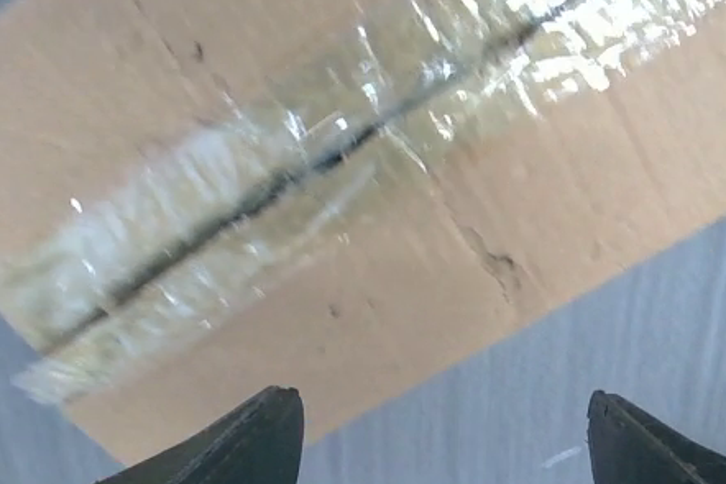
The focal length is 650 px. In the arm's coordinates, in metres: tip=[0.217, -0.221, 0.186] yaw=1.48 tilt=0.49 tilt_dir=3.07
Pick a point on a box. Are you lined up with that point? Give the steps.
Box: pixel (247, 158)
Spot straight below the gripper: (447, 295)
Gap right in the image: about -0.062 m
Gap up in the image: about 0.045 m
Image right, in the arm's axes = (cos(yaw), sin(yaw)) = (cos(1.48), sin(1.48)) = (0.091, 0.996)
Image up, in the arm's axes = (-sin(yaw), cos(yaw)) = (-0.996, 0.091)
Move = gap right * image right + gap up * image up = -0.062 * (0.091, 0.996) + 0.045 * (-0.996, 0.091) = (-0.050, -0.058) m
Target = tip + move = (0.217, -0.221) + (-0.050, -0.058) = (0.167, -0.279) m
Distance to move = sqrt((-0.050)^2 + (-0.058)^2) = 0.077 m
Lined up (within 0.02 m)? 0.077 >= 0.02, so no
